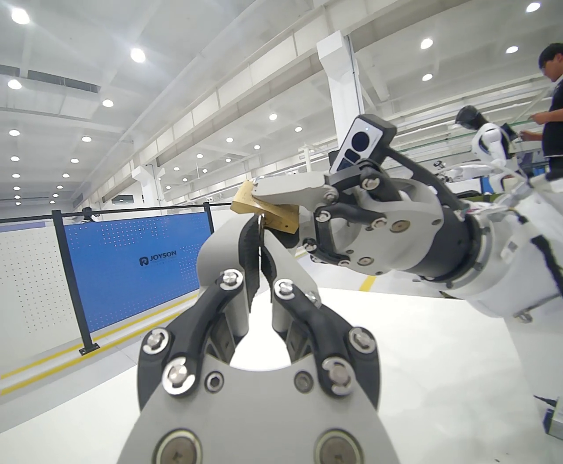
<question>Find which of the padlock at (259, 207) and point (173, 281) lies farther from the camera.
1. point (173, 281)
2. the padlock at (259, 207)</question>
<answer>1</answer>
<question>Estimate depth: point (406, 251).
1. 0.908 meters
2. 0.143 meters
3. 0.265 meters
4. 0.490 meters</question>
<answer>2</answer>
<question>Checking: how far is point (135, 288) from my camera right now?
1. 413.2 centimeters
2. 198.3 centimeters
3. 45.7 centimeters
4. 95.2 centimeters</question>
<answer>2</answer>
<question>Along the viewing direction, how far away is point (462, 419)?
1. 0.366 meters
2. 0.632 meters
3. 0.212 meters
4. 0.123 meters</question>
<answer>3</answer>
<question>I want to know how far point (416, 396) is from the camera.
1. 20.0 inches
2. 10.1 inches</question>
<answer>2</answer>
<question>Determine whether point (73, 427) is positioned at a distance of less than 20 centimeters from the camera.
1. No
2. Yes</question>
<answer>1</answer>
